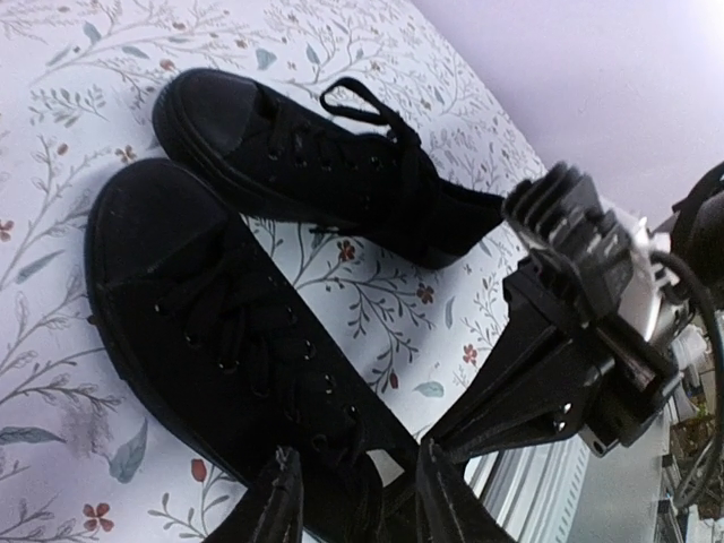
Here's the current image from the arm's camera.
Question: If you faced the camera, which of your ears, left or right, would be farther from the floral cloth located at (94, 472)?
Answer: left

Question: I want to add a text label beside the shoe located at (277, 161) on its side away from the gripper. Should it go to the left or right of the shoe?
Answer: left

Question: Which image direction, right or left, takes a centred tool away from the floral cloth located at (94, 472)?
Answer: right

